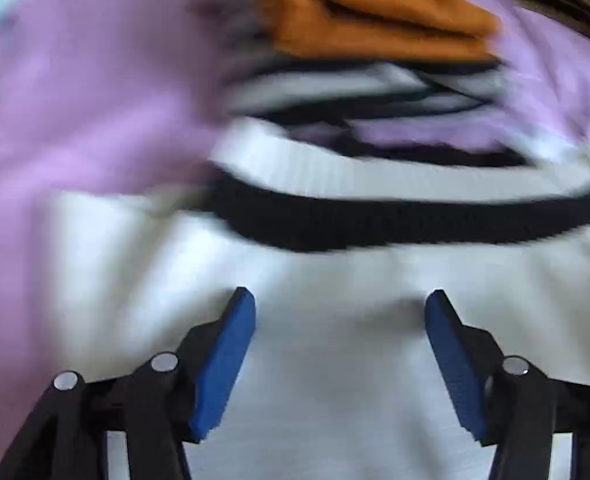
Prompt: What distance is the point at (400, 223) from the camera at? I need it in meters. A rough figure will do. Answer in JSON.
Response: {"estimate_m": 0.14}

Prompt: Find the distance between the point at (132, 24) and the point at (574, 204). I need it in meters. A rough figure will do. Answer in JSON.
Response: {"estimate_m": 0.35}

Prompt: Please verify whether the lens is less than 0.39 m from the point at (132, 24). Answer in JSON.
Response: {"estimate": true}

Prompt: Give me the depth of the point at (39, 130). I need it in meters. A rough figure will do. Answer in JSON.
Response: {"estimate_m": 0.16}

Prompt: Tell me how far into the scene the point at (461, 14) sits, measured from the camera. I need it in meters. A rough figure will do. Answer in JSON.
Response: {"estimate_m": 0.16}

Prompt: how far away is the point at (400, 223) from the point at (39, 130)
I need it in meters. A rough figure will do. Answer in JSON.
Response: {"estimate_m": 0.20}

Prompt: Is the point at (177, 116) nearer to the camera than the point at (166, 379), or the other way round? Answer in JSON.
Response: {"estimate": "point at (166, 379)"}

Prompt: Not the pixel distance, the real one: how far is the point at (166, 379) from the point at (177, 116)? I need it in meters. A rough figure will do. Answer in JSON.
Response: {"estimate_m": 0.16}

